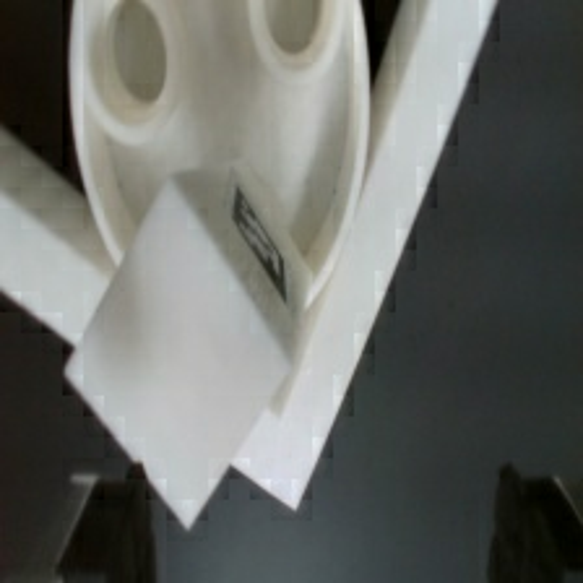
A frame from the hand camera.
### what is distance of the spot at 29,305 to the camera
15 cm

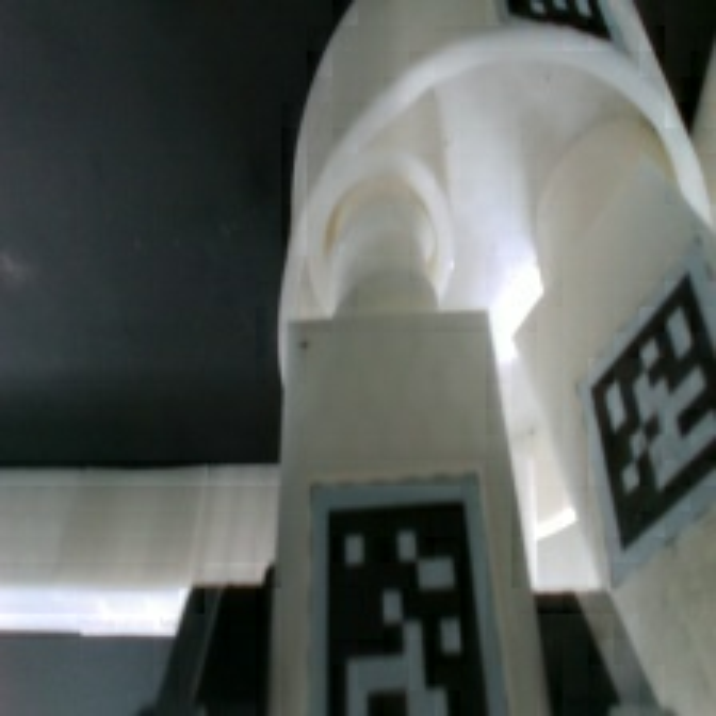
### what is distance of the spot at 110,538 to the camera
19 cm

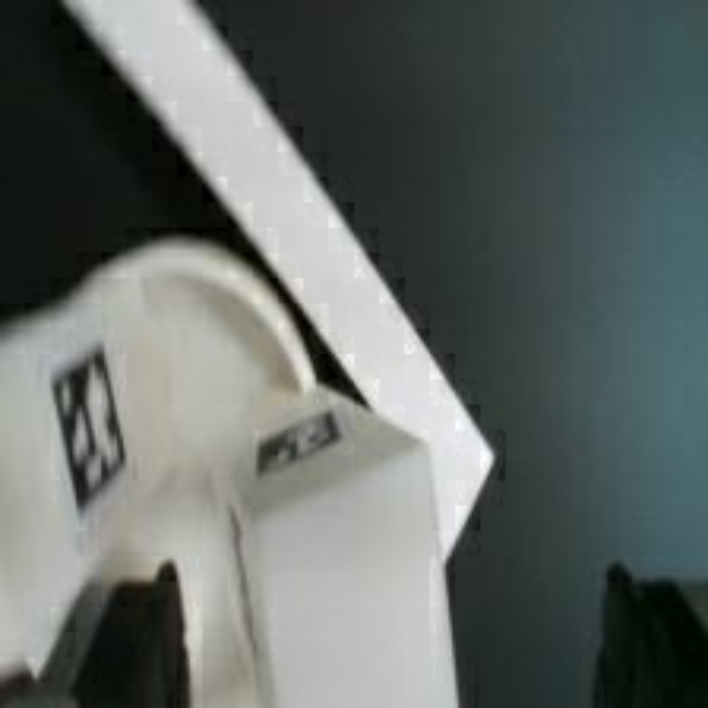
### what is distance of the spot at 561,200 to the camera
19 cm

